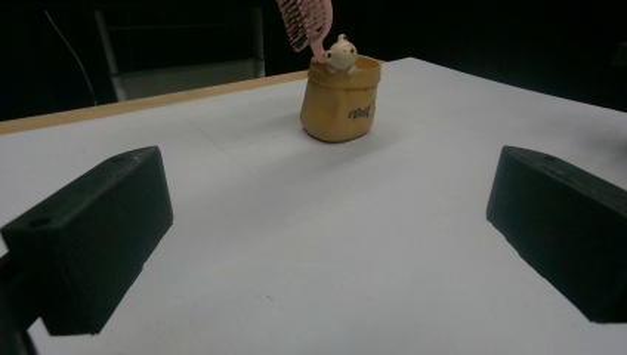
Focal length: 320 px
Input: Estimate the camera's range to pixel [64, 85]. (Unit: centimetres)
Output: around 138.8 centimetres
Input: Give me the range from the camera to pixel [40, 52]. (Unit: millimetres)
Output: around 1295 millimetres
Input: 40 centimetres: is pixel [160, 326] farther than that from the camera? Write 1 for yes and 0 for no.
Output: 0
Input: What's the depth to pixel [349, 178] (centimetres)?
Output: around 29.3 centimetres
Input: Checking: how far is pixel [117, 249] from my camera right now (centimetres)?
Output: around 6.4 centimetres
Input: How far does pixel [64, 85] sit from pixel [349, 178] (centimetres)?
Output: around 161.7 centimetres
